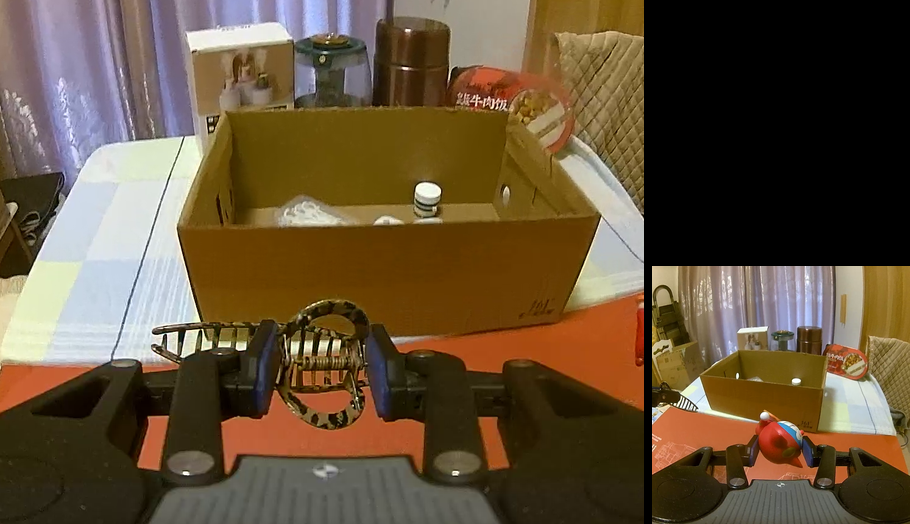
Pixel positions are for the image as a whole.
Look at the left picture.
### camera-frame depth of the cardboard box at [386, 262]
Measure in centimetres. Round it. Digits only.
33

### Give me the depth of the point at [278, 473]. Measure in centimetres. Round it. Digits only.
6

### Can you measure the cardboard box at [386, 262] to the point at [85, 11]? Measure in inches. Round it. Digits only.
56

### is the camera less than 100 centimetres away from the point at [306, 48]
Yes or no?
yes

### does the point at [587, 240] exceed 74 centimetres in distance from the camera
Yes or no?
no

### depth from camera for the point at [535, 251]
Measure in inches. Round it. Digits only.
13

